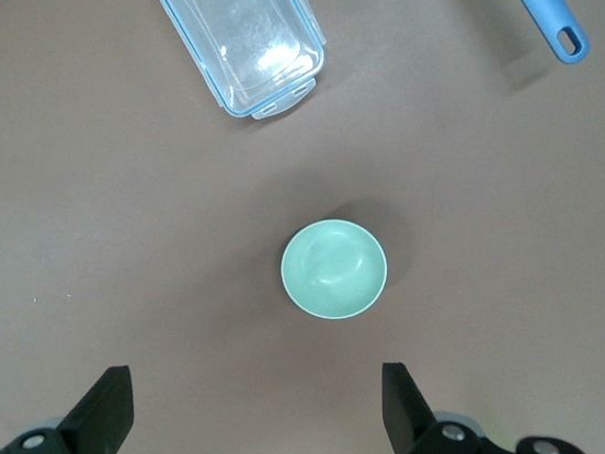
real distance the spot at x=52, y=46 to the spot at x=547, y=49: 0.624 m
distance to the spot at x=463, y=352 minus distance to the spot at x=547, y=49: 0.106 m
depth at the spot at x=45, y=275: 0.622 m
depth of the spot at x=137, y=181: 0.577 m
dist the spot at x=45, y=275 to the spot at x=463, y=352: 0.624 m
the spot at x=144, y=413 depth: 0.673 m
distance between the spot at x=137, y=181 and the spot at x=47, y=245: 0.176 m
the spot at x=52, y=46 depth estimate: 0.538 m
